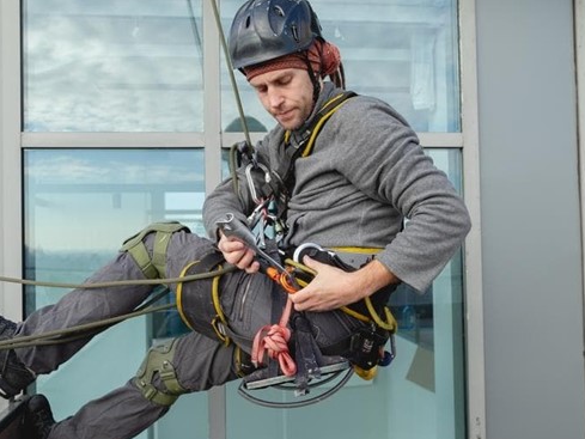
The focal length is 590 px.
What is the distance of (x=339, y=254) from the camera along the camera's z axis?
1552 millimetres

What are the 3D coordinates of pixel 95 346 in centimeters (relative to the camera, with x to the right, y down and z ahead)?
(-79, 51, 236)

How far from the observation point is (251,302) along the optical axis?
5.22ft

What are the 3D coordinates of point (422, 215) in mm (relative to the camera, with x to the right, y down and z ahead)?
(309, -8, 1405)

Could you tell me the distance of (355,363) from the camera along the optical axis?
1649mm

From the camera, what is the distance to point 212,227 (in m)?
1.66

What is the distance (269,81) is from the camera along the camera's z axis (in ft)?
5.20

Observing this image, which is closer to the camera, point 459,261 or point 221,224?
point 221,224

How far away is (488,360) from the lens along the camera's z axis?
2397mm

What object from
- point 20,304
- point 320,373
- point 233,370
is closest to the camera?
point 320,373

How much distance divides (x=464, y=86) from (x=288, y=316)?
1.39 metres

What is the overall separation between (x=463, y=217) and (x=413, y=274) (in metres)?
0.18

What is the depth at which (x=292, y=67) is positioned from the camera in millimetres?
1581

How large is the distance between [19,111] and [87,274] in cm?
68

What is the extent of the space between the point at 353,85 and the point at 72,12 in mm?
1167

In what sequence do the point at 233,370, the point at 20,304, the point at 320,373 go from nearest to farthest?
the point at 320,373 → the point at 233,370 → the point at 20,304

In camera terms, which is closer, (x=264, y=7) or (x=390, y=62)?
(x=264, y=7)

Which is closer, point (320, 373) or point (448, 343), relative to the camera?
point (320, 373)

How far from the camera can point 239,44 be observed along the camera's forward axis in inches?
61.3

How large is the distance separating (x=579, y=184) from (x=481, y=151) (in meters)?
0.44

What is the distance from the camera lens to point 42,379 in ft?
7.66

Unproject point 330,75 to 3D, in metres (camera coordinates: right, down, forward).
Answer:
(0.12, -0.44, 1.80)

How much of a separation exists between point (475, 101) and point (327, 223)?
114 centimetres
